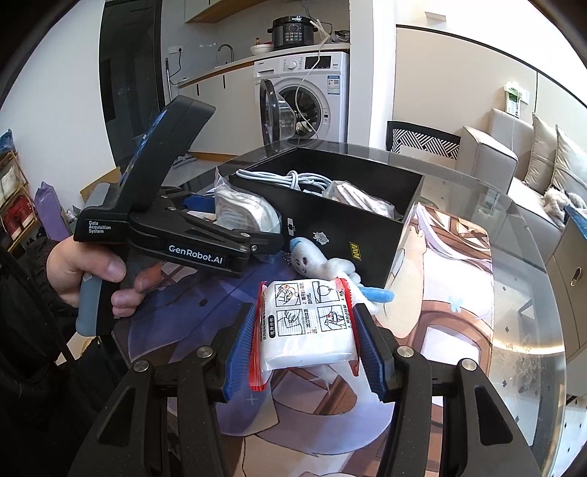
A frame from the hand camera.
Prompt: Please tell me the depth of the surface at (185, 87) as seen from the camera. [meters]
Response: 1.502 m

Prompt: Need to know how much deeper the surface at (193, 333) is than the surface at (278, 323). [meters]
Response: 0.059 m

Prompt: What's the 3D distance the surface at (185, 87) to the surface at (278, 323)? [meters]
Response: 2.442 m

